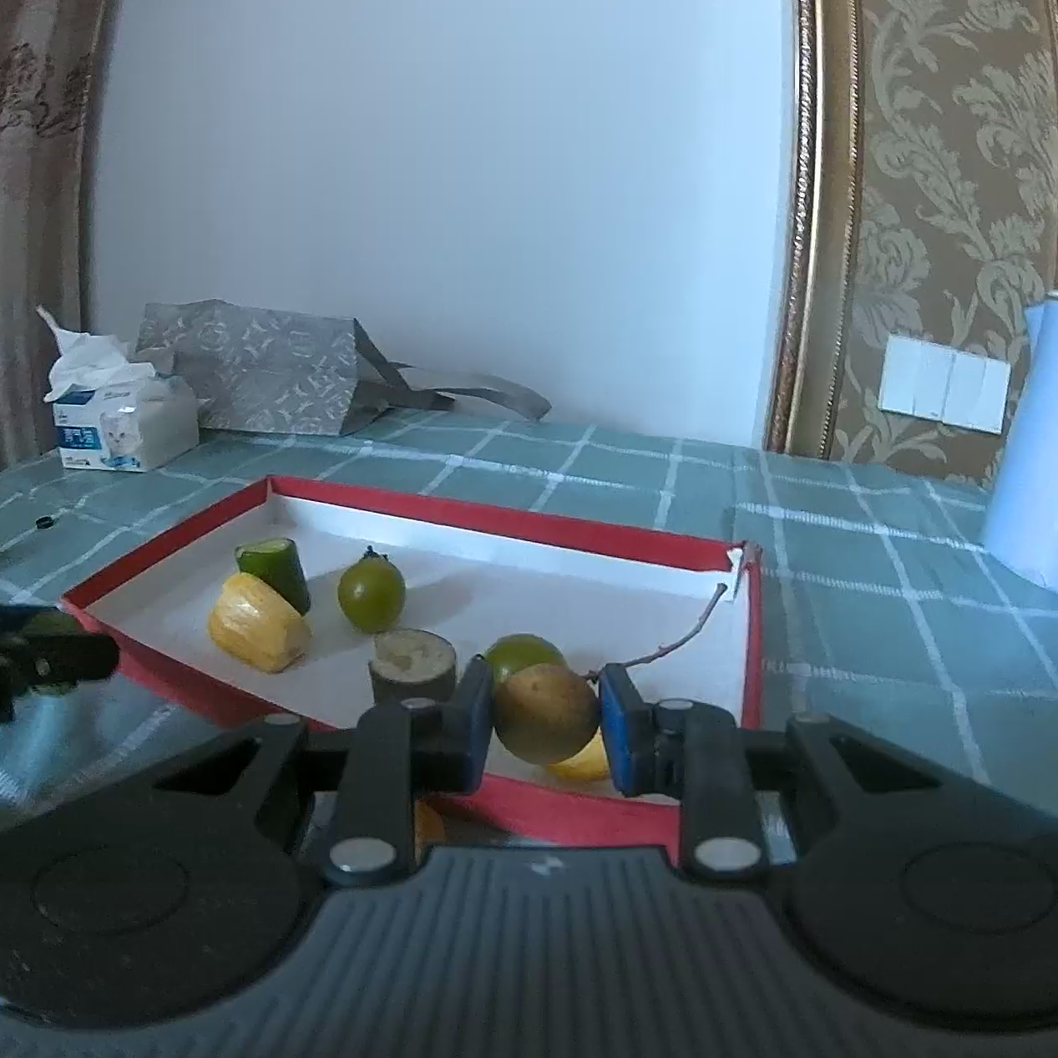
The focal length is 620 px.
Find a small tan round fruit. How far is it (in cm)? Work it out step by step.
Pixel: (547, 712)
Endpoints: (525, 669), (566, 759)
Size in the image = √((566 - 525)² + (759 - 669)²) = 99 px
Real size ≈ 2.1 cm
Distance = focal length × real size / size in the image = 620 × 2.1 / 99 = 13.2 cm
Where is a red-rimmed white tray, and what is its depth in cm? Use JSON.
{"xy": [607, 592], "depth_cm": 34.4}
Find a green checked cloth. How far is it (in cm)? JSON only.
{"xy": [988, 679], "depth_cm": 27.6}
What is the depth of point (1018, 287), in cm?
54.4
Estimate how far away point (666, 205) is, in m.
0.704
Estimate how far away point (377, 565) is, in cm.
29.4
